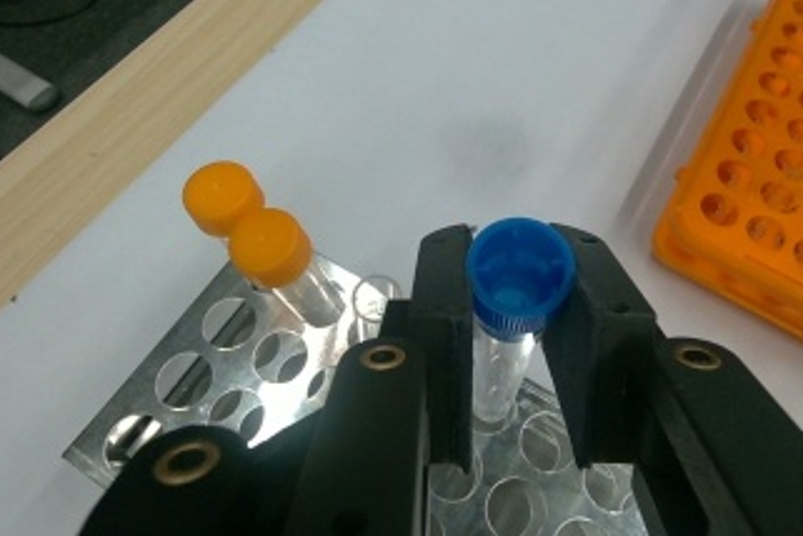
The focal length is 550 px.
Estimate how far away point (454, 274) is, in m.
0.09
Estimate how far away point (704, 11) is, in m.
0.38
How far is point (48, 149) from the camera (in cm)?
33.6
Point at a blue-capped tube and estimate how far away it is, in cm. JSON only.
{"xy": [519, 261], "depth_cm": 9.5}
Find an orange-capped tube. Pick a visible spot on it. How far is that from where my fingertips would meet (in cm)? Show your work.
Where the fingertips would meet: at (503, 271), depth ~ 11.4 cm
Orange-capped tube: at (271, 251), depth ~ 14.7 cm
Ahead = object depth - fingertip depth = 14.7 - 11.4 = 3.3 cm
Right of the fingertips ~ -6.0 cm
Down from the fingertips ~ -0.3 cm
Distance = sqrt(ahead**2 + right**2 + down**2) = sqrt(3.3**2 + (-6.0)**2 + (-0.3)**2) = 6.9 cm
